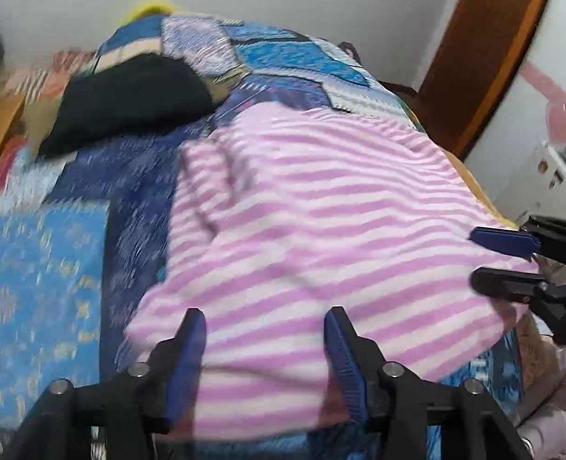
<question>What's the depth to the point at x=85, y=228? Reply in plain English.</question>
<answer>Close to 20.8 cm.</answer>
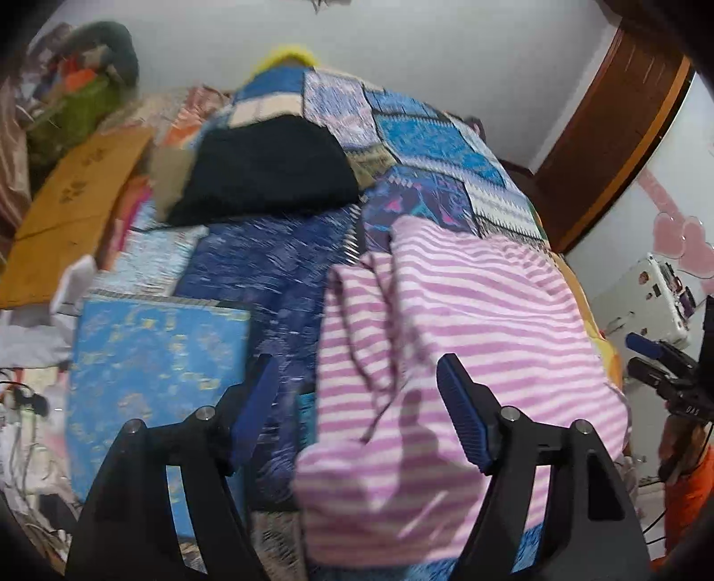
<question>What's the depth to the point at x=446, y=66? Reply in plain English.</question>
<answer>Close to 117.9 cm.</answer>
